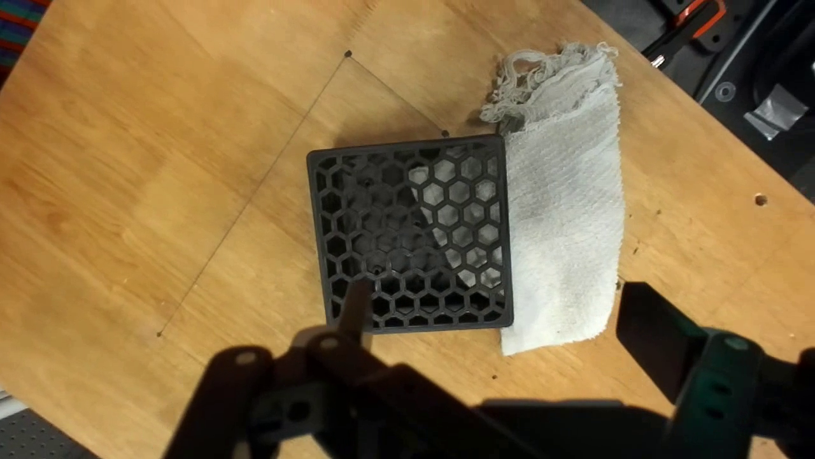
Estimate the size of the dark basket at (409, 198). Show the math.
Real size ≈ 13.4 cm
Edges: (317, 246), (508, 229)
Size in the image = √((508 - 317)² + (246 - 229)²) = 192 px
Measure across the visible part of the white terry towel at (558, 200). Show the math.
Real size ≈ 22.3 cm
Edges: (545, 54), (571, 341)
Size in the image = √((571 - 545)² + (341 - 54)²) = 288 px
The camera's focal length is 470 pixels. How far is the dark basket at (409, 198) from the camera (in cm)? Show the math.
Depth = focal length × real size / size in the image = 470 × 13.4 / 192 = 32.8 cm
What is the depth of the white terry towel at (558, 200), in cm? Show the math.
Depth = focal length × real size / size in the image = 470 × 22.3 / 288 = 36.4 cm
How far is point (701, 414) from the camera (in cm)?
8.4
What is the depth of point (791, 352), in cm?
40.6
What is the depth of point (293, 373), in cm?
11.1
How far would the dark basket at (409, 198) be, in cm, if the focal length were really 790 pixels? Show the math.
Depth = focal length × real size / size in the image = 790 × 13.4 / 192 = 55.1 cm
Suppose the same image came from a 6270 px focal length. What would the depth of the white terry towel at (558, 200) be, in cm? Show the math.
Depth = focal length × real size / size in the image = 6270 × 22.3 / 288 = 485.5 cm
